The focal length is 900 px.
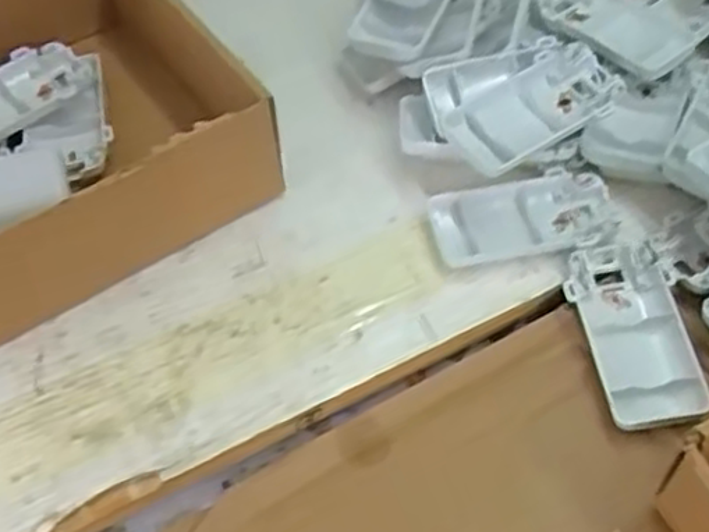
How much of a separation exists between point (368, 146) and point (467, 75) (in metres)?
0.067

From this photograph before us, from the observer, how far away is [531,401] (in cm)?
42.5

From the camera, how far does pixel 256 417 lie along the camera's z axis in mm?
413

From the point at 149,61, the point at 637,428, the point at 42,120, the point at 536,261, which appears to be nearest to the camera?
the point at 637,428

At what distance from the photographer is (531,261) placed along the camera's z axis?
17.95 inches

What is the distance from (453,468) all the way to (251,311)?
124 millimetres

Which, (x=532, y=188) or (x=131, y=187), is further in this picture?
(x=532, y=188)

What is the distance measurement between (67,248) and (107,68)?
8.85 inches

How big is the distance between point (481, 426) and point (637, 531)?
8.1 cm

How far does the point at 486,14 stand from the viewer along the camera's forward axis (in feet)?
1.725

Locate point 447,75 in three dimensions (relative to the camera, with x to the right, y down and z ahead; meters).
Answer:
(0.051, -0.104, 0.493)

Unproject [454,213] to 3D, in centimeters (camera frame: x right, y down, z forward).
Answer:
(5.3, -2.7, 47.3)

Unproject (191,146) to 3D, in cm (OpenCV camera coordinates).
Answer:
(-7.7, -5.6, 42.6)

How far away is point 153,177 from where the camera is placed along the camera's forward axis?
0.423m

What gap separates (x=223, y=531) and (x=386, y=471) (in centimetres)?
7.8

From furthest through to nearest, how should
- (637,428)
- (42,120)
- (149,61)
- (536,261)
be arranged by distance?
(149,61), (42,120), (536,261), (637,428)

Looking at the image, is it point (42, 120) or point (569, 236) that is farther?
point (42, 120)

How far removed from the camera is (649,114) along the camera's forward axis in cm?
49.8

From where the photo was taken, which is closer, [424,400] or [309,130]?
[424,400]

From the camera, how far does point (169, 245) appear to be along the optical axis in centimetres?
45.6

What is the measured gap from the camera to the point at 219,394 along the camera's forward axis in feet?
1.378

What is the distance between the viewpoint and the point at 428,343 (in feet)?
1.424

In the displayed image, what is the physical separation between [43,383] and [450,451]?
0.193m
